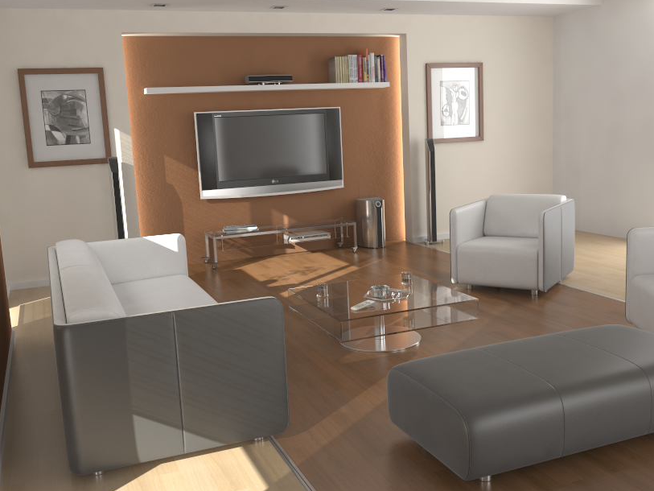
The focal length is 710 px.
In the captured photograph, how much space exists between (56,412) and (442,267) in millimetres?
3969

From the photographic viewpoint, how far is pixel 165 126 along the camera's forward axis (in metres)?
7.18

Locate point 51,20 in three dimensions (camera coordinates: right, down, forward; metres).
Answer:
(-2.48, -2.03, 6.44)

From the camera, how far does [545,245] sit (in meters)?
5.29

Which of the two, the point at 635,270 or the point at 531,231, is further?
the point at 531,231

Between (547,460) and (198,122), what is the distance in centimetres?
530

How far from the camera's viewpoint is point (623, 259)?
6640 millimetres

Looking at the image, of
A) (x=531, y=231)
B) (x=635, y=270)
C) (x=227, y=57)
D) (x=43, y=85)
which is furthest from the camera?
(x=227, y=57)

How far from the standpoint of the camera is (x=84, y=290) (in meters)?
3.11

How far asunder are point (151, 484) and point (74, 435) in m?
0.36

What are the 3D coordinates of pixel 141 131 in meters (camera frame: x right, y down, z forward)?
(-1.84, -1.13, 7.11)

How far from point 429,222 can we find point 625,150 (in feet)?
7.24

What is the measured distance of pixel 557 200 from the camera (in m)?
5.83

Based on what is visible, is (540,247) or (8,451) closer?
(8,451)

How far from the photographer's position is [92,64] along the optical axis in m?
6.62

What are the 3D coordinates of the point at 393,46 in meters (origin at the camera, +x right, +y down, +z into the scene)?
(0.75, -2.23, 7.98)

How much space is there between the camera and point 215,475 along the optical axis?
2.87 meters

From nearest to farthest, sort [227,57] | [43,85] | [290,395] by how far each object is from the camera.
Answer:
1. [290,395]
2. [43,85]
3. [227,57]

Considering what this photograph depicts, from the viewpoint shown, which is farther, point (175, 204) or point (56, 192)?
point (175, 204)

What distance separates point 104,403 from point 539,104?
23.1 ft

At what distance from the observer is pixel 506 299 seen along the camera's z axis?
17.8ft

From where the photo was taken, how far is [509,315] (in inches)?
195

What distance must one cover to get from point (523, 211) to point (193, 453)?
3808mm
